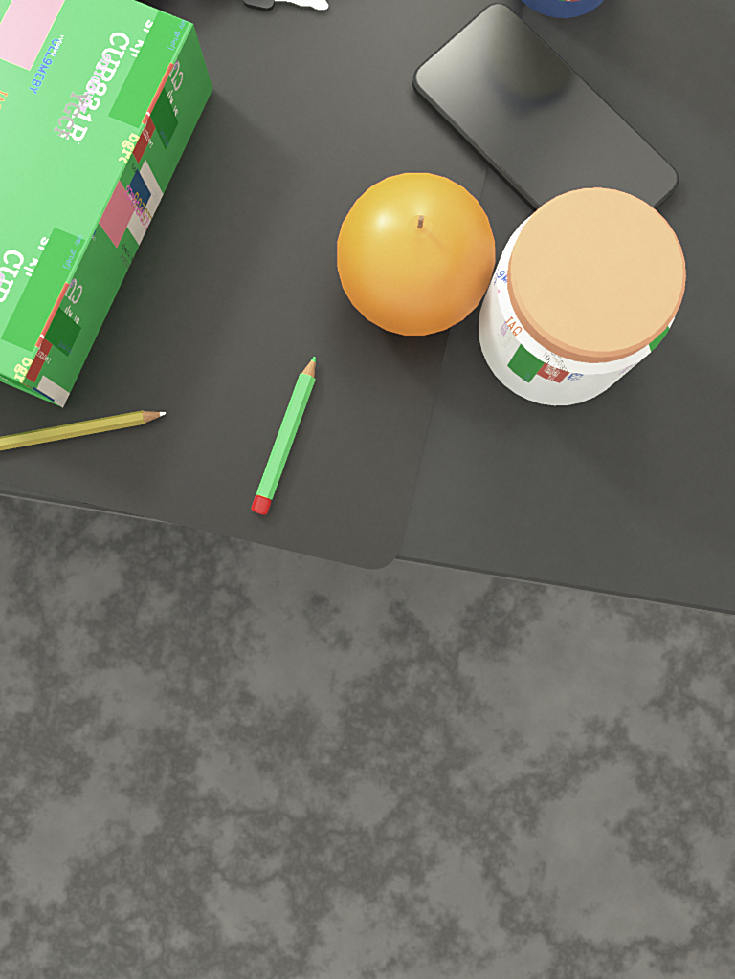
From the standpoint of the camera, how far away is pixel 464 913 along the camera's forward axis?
3.572 feet

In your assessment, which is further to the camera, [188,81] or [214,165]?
[214,165]

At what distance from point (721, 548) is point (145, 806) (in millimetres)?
848

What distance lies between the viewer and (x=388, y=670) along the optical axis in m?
1.121

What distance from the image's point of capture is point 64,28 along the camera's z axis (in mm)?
455

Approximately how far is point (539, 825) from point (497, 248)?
0.820 metres

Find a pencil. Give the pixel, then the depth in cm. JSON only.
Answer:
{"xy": [284, 440], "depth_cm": 48.4}

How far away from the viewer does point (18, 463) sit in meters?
0.491

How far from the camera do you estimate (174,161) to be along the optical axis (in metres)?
0.504

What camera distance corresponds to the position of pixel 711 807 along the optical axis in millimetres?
1104

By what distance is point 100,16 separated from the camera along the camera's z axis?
45.6 centimetres

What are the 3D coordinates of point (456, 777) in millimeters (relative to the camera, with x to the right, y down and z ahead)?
(110, 355, 1107)

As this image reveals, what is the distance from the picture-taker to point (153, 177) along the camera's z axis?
0.486 m

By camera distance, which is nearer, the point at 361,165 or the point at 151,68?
the point at 151,68

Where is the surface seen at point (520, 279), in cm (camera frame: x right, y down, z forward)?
(6.8, -9.4, 40.4)

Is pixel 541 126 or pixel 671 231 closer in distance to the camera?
pixel 671 231

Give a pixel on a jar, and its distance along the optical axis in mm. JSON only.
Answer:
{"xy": [581, 295], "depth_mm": 403}

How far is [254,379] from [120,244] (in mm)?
100

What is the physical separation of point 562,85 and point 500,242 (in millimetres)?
96
